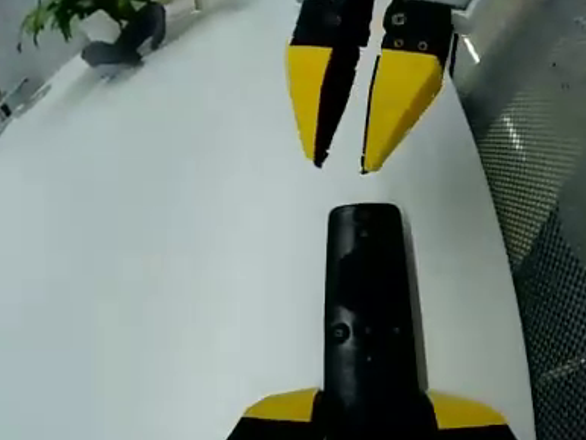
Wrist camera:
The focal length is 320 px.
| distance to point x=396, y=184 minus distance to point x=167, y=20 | -0.462 metres. |
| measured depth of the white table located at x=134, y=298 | 0.186 metres. |
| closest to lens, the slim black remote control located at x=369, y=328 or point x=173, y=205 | The slim black remote control located at x=369, y=328. |
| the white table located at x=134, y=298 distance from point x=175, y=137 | 0.154 metres. |
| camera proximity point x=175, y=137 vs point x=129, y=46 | Point x=175, y=137. |
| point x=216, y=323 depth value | 0.163 metres. |
